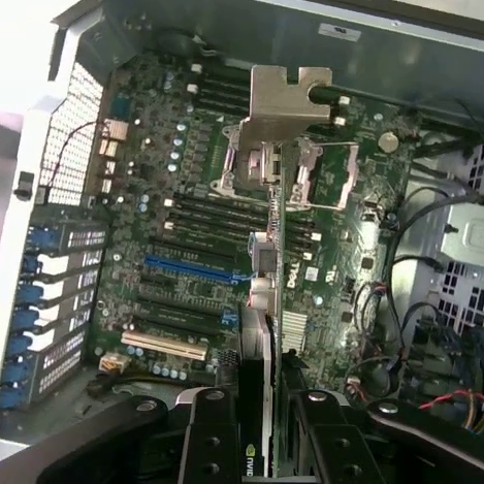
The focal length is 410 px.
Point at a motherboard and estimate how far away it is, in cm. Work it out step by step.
Location: (191, 221)
Endpoints: (106, 200), (383, 261)
Size in the image = √((383 − 106)² + (261 − 200)²) = 284 px
Physical size ≈ 28.7 cm
Depth = focal length × physical size / size in the image = 410 × 28.7 / 284 = 41.4 cm
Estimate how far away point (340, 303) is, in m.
0.41
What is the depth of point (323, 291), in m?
0.41
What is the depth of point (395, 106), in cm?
40.5
